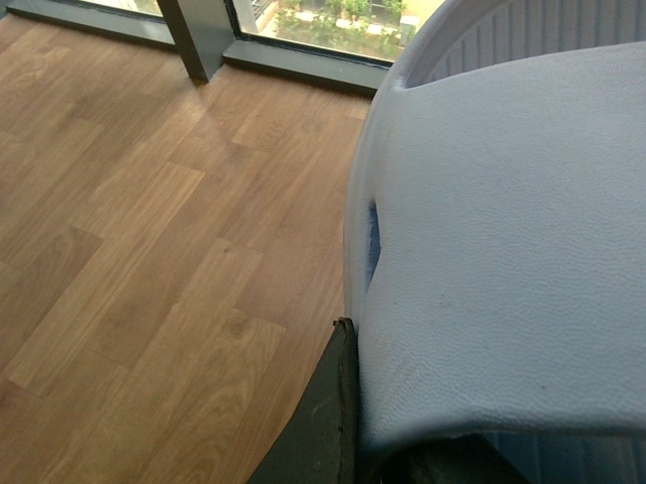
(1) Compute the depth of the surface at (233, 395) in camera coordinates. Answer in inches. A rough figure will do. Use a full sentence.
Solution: The surface at (233, 395) sits 25 inches from the camera.
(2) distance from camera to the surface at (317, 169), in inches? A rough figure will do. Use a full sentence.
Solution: The surface at (317, 169) sits 33 inches from the camera.
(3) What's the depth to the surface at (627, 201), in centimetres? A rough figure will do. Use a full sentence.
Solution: The z-distance from the camera to the surface at (627, 201) is 6 centimetres.
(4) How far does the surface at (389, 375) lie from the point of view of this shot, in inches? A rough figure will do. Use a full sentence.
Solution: The surface at (389, 375) is at a depth of 3 inches.
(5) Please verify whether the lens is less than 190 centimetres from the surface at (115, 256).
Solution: Yes
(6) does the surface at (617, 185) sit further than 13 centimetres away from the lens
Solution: No
